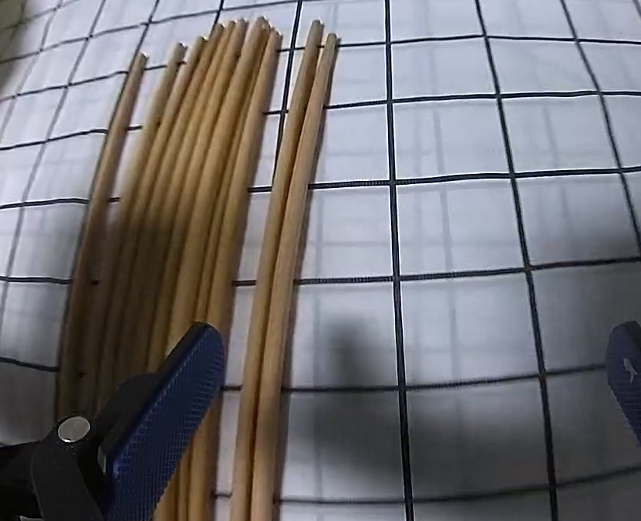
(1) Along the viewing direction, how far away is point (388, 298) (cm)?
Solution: About 16.4 cm.
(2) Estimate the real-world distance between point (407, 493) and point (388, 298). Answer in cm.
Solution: About 6.7 cm.
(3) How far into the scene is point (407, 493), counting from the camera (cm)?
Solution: About 14.0 cm.
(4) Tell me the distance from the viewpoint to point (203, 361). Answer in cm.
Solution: About 10.7 cm.
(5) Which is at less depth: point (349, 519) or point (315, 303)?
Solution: Point (349, 519).
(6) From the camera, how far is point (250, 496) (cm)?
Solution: About 14.6 cm.
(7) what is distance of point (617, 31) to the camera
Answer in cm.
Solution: About 18.6 cm.
